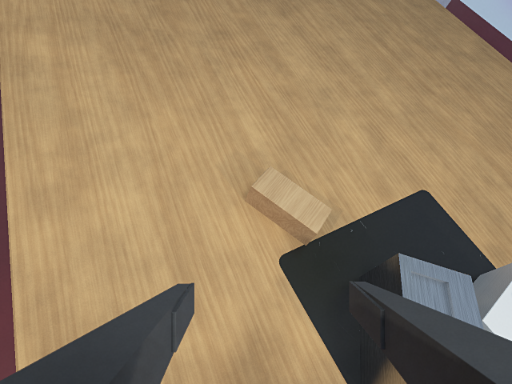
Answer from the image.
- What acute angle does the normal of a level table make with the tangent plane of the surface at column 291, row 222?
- 0 deg
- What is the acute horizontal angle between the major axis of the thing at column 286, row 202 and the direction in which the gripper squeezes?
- 35 deg
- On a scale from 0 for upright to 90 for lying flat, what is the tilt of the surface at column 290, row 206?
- 89 deg
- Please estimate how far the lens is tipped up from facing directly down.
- 37 deg
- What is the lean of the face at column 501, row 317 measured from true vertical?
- 90 deg
